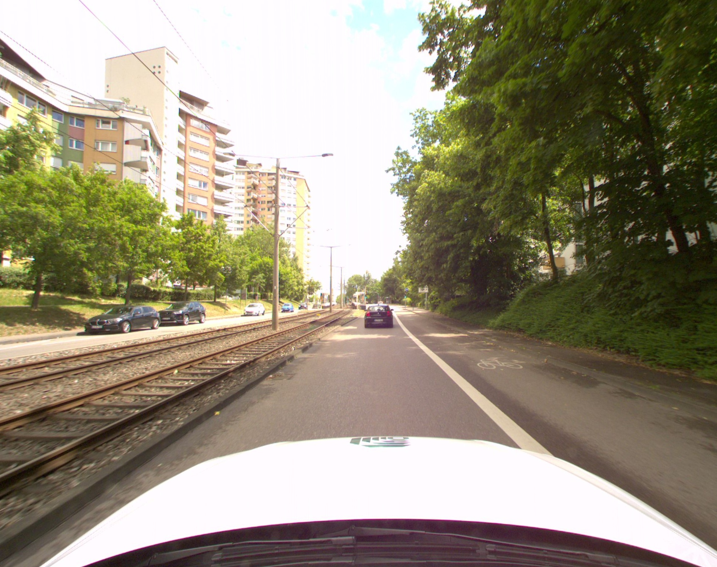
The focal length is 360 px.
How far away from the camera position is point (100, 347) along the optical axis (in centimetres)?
1221

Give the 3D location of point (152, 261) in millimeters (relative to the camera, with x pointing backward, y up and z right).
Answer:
(-29822, 1690, -16414)

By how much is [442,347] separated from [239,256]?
1551 inches

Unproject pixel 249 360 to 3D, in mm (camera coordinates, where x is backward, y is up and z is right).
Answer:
(-10130, -2151, -3014)

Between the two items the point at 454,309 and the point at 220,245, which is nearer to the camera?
the point at 454,309

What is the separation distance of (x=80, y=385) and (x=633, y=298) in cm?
1215

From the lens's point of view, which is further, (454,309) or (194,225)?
(194,225)

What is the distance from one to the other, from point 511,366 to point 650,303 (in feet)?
11.2

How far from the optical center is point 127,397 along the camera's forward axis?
6420mm

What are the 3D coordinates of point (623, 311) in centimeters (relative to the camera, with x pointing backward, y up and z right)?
(-906, -72, 691)

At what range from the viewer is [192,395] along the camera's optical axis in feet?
20.1

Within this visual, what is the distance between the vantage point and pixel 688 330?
6925mm

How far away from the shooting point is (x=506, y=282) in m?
20.1

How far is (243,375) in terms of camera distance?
7.92 m

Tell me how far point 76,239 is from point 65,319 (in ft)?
14.9

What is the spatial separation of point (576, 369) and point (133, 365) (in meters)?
10.7

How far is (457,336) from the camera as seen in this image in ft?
50.4

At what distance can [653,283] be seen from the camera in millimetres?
7443

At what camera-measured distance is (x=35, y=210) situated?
1804 cm

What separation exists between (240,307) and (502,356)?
46.7 m

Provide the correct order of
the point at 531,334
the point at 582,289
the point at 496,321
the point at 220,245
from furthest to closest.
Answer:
the point at 220,245 > the point at 496,321 > the point at 531,334 > the point at 582,289

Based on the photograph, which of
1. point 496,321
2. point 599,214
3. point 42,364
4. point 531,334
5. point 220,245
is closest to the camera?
point 599,214
